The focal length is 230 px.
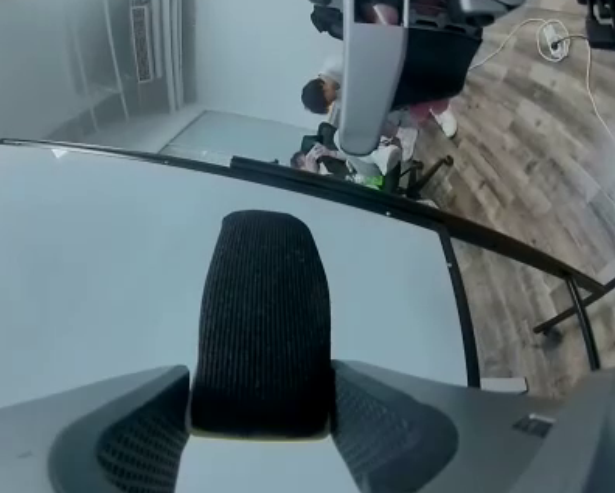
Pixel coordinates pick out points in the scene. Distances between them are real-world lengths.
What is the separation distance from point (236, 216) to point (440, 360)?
9.16 inches

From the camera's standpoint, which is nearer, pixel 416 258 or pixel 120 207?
pixel 120 207

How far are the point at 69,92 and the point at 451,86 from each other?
318.7 cm

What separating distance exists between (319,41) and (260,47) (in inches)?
29.01

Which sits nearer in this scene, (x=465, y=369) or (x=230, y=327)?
(x=230, y=327)

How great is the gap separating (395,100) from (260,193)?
190 mm

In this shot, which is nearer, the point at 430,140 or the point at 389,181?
the point at 389,181

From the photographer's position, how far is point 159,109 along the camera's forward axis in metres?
2.612

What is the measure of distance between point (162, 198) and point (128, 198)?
0.044 m

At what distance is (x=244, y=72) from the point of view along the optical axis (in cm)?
261.8

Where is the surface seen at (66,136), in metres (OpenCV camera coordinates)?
(-2.485, -1.220, 1.535)

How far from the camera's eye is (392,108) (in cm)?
12.7

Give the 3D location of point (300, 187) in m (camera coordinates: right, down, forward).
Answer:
(-0.008, -0.078, 0.306)

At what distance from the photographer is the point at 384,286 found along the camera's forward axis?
24.7 cm

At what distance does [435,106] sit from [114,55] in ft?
11.459

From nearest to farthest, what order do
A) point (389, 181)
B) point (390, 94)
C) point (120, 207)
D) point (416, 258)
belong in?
1. point (390, 94)
2. point (120, 207)
3. point (416, 258)
4. point (389, 181)

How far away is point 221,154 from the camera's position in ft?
7.285

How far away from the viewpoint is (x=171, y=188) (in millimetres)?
250

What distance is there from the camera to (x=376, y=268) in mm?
260

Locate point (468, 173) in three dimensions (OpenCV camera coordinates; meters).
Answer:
(0.978, -0.429, 1.296)

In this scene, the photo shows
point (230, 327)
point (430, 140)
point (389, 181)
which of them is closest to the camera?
point (230, 327)

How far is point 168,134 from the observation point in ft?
7.351

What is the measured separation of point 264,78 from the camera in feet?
8.763
